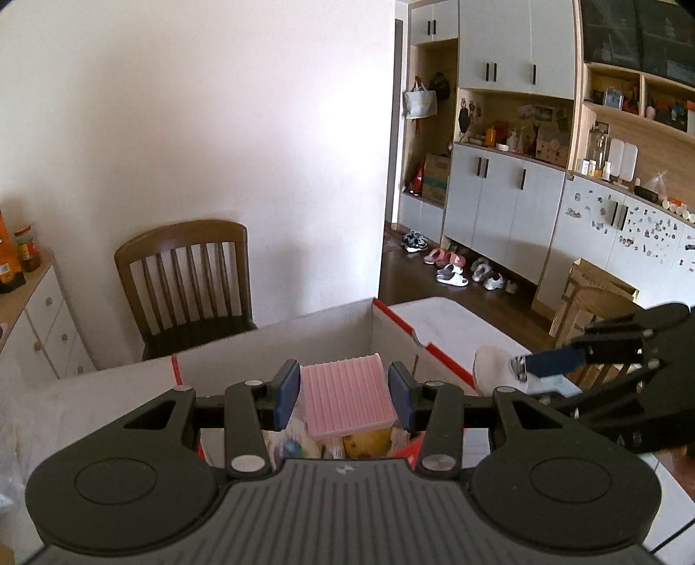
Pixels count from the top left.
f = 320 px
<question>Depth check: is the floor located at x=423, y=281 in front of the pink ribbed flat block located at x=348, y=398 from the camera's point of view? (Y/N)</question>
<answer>N</answer>
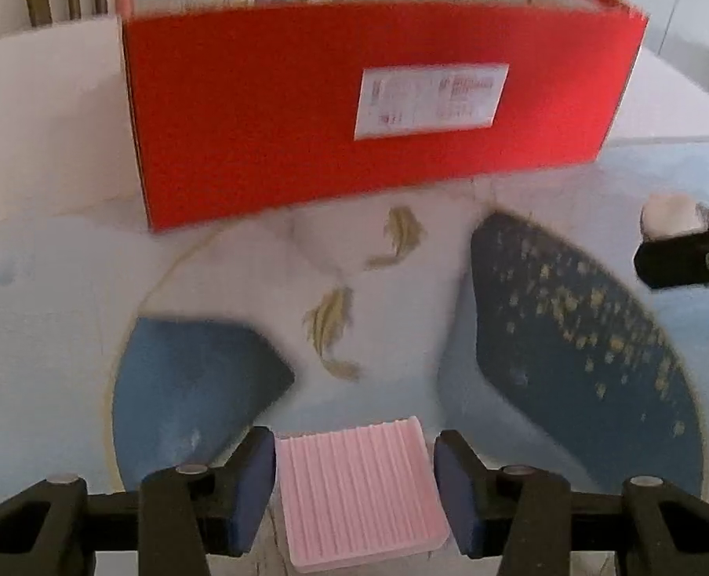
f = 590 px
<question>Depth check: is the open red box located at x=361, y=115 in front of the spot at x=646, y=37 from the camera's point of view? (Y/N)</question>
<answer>Y</answer>
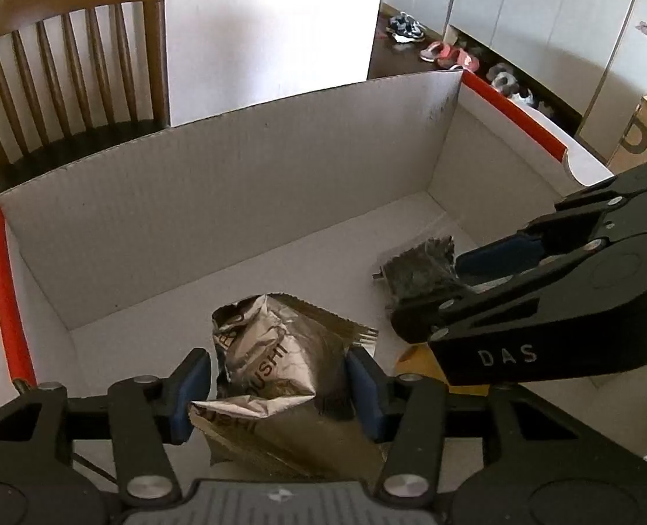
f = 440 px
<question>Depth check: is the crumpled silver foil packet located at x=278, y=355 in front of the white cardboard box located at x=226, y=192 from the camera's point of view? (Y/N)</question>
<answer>Y</answer>
